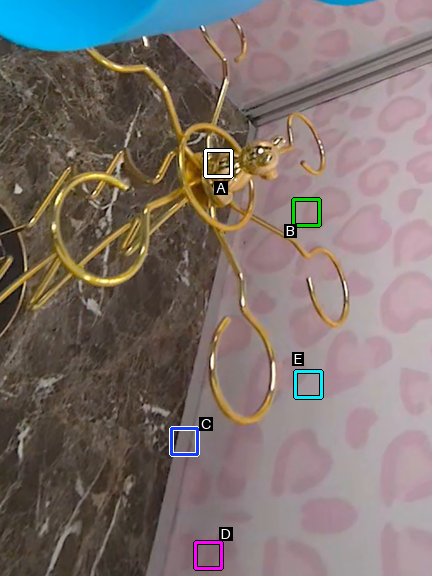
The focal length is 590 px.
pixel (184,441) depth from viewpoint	734 millimeters
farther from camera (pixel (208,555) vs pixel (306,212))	pixel (306,212)
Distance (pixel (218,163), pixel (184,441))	450 millimeters
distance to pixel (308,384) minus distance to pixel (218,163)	363 millimeters
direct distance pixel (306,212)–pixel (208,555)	395 millimeters
